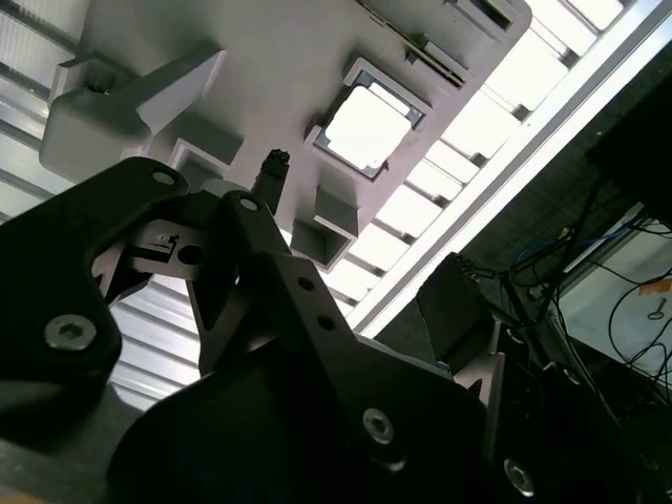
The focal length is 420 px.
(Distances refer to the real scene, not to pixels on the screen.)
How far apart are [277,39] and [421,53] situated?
3.34 inches

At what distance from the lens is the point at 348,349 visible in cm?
7.5

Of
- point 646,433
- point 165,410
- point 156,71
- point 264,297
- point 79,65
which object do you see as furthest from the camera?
point 646,433

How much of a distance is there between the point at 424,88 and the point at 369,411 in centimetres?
23.4

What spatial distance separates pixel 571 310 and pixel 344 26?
4.415 ft

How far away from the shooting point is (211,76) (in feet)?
0.833

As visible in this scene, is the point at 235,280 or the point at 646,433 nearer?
the point at 235,280

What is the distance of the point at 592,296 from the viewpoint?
1277mm

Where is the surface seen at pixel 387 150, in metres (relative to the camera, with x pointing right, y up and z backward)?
(0.034, 0.063, -0.266)

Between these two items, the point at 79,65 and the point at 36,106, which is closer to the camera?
the point at 79,65

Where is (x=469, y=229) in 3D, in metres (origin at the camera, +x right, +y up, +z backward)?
(0.106, 0.016, -0.325)

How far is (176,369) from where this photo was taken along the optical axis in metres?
0.427

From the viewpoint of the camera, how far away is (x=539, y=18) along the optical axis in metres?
0.240

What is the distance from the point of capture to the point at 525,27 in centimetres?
23.5

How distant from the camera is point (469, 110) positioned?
0.272 meters

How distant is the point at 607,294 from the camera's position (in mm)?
1270

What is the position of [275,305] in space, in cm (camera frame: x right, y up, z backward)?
(-1.2, -1.1, -8.3)

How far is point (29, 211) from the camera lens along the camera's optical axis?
0.244 feet

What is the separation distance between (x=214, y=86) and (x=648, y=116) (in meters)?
1.211

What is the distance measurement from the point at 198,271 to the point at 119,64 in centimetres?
21.6

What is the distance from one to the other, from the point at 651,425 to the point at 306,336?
223.2 cm

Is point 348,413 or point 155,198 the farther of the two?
point 155,198

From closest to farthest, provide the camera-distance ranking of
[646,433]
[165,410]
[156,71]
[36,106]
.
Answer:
[165,410]
[156,71]
[36,106]
[646,433]
